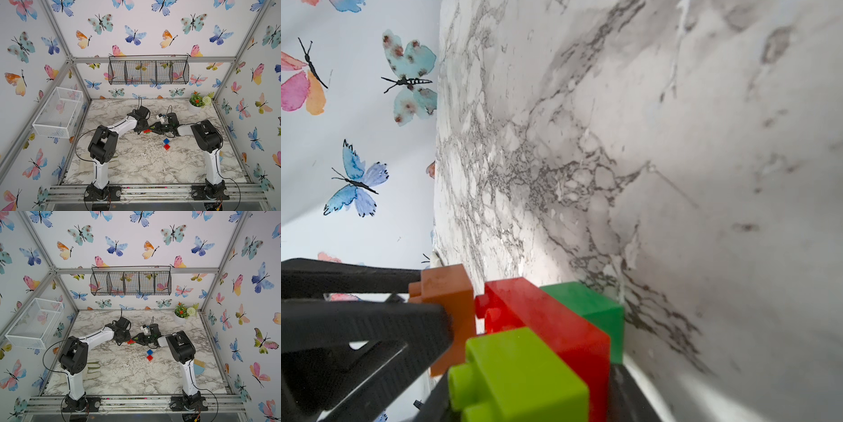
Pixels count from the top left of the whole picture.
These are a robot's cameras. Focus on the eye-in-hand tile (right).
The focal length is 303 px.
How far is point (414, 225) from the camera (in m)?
0.69
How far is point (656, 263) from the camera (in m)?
0.10
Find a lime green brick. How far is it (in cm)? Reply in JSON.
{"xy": [515, 398], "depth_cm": 6.2}
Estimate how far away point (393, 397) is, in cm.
11.9
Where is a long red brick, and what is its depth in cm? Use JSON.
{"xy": [553, 332], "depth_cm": 9.0}
